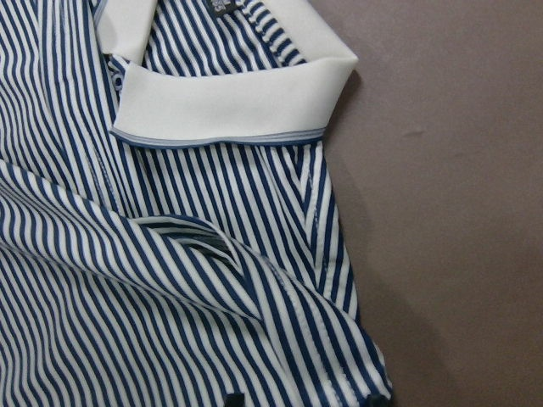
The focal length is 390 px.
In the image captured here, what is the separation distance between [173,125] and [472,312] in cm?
16.7

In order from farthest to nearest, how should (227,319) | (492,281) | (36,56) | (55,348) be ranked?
1. (36,56)
2. (55,348)
3. (227,319)
4. (492,281)

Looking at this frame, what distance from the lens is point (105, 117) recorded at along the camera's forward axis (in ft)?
0.730

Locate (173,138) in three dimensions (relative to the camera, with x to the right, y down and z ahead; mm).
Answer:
(-52, -33, 206)

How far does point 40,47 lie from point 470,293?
28.4 cm

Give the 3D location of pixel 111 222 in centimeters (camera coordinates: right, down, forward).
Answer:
(-8.0, 1.0, 19.4)

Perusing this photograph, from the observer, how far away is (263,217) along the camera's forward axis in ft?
0.626

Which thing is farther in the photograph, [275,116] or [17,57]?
[17,57]

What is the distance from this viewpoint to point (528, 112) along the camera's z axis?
0.164 metres

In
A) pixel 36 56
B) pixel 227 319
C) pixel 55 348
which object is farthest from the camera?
pixel 36 56

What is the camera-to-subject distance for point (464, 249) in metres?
0.165

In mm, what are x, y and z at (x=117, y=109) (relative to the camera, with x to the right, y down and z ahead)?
(-88, -53, 223)

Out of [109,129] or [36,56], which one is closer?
[109,129]

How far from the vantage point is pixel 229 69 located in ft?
0.688

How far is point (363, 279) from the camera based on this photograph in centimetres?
17.6

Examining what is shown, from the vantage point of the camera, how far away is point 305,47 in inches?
7.57

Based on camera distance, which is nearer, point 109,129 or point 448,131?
point 448,131

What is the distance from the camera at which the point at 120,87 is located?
0.231 m

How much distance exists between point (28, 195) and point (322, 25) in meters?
0.184

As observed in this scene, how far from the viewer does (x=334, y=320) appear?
15.9 cm

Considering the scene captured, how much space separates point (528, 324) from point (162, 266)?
0.505 feet

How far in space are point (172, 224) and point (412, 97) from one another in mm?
129

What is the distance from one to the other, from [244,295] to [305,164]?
68 mm
